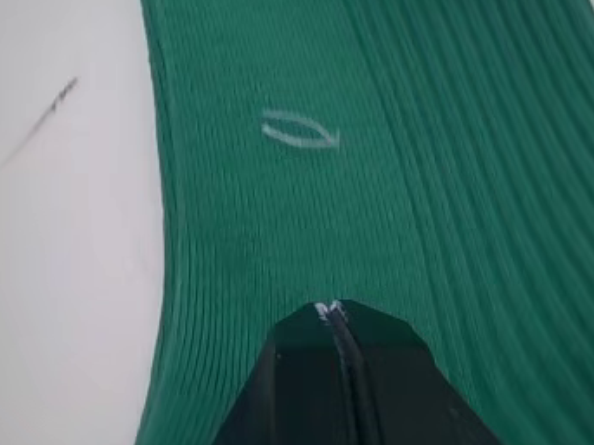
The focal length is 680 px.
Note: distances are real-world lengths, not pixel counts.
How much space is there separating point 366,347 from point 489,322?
2.9 centimetres

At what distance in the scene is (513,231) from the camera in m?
0.107

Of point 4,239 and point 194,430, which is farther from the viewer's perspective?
point 4,239

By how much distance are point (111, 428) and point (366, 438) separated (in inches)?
2.00

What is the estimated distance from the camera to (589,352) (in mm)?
96

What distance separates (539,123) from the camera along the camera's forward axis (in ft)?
0.388

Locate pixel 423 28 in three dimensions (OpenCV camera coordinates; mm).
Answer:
(24, -37, 131)

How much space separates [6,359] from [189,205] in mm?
39

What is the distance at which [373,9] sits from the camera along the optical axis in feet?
0.438

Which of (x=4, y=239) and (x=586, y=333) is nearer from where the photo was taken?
(x=586, y=333)

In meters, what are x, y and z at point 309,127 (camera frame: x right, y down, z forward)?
(0.002, -0.016, 0.117)

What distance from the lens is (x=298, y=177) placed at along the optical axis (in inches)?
4.41

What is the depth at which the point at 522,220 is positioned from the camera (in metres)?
0.109

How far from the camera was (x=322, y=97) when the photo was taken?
121 millimetres

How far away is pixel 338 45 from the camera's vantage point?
0.128 meters

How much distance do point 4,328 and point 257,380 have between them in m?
0.055

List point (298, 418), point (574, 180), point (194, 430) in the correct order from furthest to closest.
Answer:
point (574, 180) > point (194, 430) > point (298, 418)

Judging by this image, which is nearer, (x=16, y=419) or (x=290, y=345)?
(x=290, y=345)

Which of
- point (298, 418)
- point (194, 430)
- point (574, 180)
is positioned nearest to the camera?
point (298, 418)

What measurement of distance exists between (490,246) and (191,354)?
0.160 feet

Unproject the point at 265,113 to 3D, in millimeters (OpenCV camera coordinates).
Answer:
(-6, -19, 119)

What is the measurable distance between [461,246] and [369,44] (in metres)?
0.045

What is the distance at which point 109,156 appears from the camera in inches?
4.96
